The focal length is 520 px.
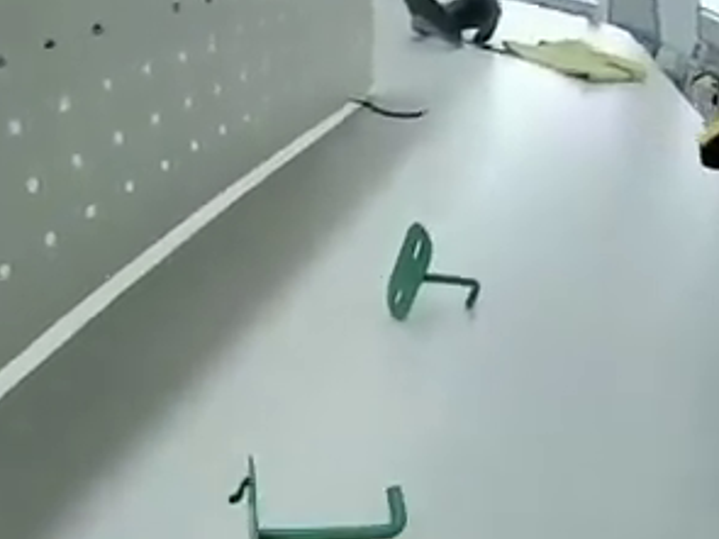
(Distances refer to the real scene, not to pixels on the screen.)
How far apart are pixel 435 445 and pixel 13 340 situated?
17.8 centimetres

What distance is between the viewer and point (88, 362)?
19.8cm

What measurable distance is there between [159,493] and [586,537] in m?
0.152

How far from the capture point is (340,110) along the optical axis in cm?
43.7

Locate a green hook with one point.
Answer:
(308,535)

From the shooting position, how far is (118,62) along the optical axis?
197mm

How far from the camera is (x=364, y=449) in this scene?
0.178m

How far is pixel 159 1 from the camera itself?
208 millimetres

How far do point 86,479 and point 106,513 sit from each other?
0.056 feet

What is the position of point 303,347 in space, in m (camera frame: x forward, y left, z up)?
(0.217, 0.024, -0.033)

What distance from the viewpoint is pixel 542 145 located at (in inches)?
17.02

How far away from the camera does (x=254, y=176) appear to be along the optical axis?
343mm

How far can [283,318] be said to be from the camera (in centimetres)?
23.0

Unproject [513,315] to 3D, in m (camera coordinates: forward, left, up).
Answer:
(0.244, -0.076, -0.021)

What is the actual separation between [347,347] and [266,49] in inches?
7.88

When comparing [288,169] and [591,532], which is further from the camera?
[288,169]

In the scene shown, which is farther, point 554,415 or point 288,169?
point 288,169

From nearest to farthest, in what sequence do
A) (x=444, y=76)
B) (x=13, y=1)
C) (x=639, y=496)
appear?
(x=13, y=1)
(x=639, y=496)
(x=444, y=76)
